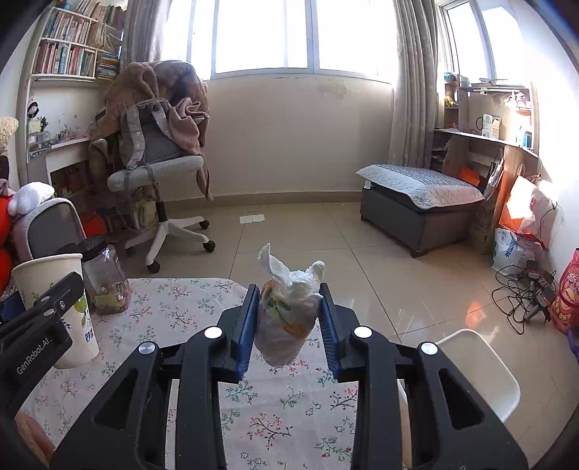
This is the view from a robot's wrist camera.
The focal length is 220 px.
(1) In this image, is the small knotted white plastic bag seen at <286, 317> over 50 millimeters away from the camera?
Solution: yep
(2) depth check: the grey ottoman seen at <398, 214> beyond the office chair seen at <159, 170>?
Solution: yep
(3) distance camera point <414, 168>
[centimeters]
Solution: 128.9 centimeters
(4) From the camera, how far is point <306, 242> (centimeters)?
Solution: 122.0 centimeters
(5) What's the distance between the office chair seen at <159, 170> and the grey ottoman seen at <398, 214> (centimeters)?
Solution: 118.4 centimeters
